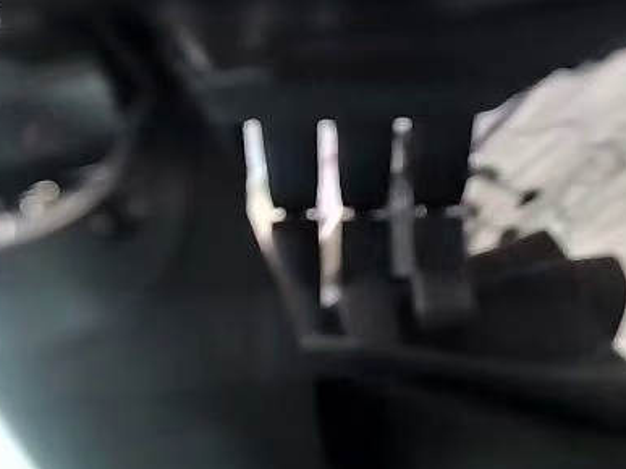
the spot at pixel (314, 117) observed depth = 7.4 cm.
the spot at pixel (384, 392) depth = 8.9 cm.
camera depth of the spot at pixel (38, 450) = 6.8 cm.
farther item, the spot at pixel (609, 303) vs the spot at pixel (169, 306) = The spot at pixel (609, 303).
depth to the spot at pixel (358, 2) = 5.3 cm.
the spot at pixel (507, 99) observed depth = 6.8 cm.
